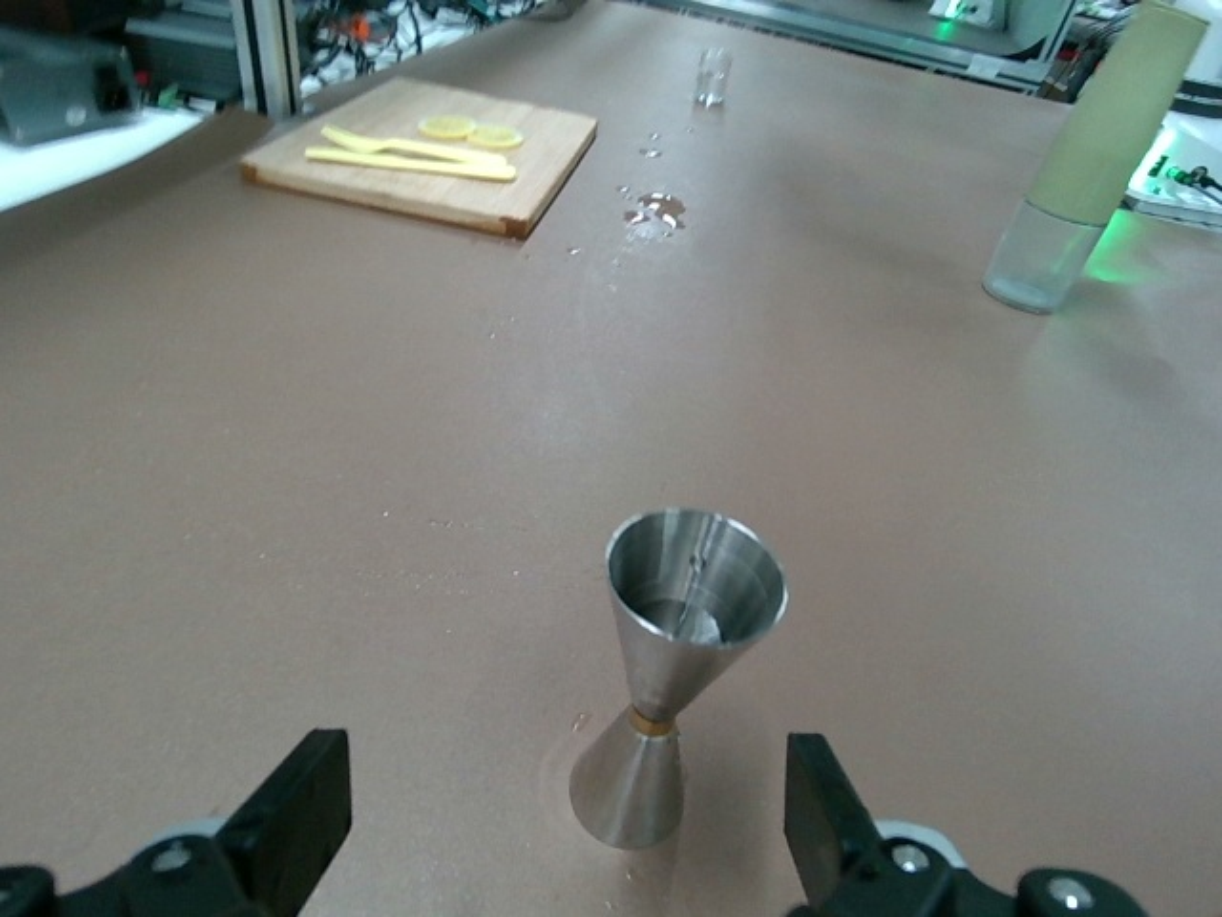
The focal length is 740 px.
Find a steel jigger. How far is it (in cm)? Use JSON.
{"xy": [686, 686], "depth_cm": 19.8}
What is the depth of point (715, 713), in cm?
29.3
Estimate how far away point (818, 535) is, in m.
0.383
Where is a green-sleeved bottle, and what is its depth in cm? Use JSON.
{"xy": [1096, 165], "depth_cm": 57.7}
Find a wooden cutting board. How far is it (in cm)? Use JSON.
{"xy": [535, 165], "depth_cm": 68.6}
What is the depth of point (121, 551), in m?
0.306
